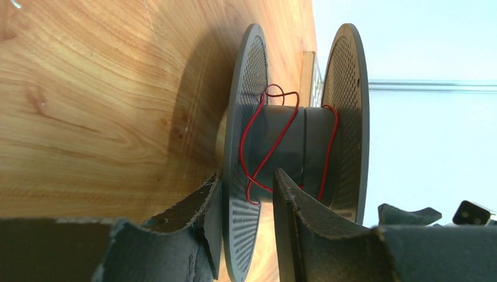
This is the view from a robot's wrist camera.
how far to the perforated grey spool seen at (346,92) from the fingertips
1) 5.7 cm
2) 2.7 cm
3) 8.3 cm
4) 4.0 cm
3)

